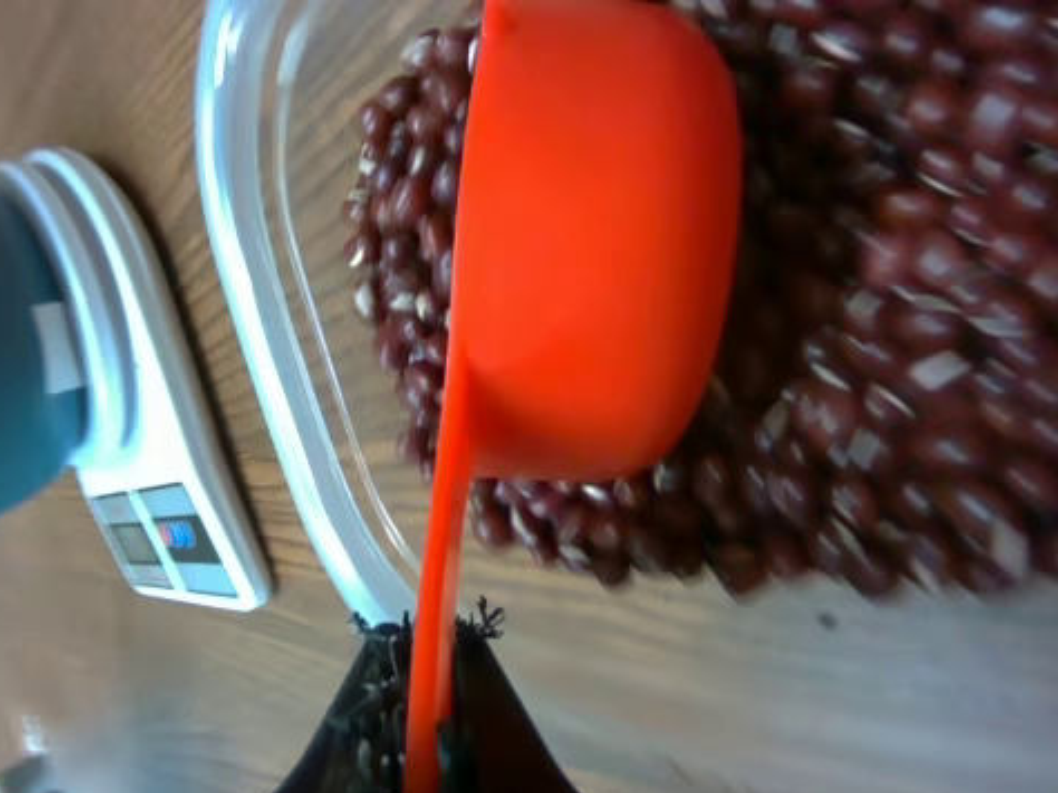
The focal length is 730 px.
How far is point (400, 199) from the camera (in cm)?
11.4
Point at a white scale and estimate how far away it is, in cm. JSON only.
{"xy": [155, 479], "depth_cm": 31.8}
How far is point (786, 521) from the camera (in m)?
0.094
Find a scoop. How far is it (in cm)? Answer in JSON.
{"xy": [597, 211], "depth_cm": 8.2}
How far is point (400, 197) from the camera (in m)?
0.114
